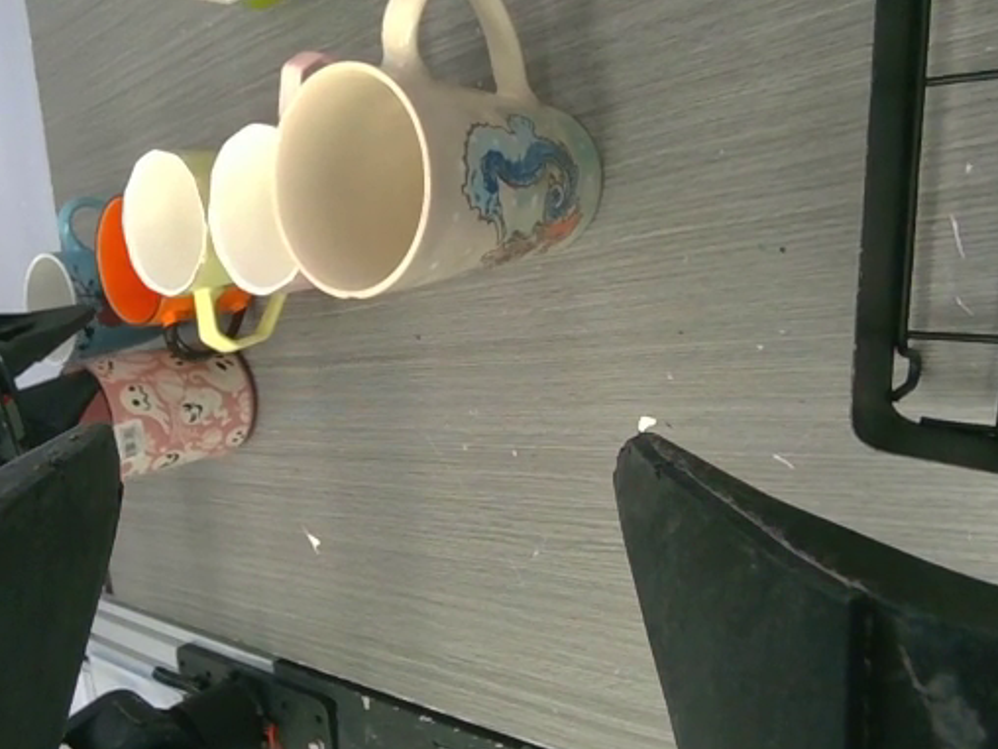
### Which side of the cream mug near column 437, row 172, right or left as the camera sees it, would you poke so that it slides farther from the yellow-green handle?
left

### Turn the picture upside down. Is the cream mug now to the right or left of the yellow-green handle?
left

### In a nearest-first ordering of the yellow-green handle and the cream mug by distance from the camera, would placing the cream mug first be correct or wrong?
correct

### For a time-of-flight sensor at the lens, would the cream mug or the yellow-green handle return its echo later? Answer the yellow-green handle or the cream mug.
the yellow-green handle

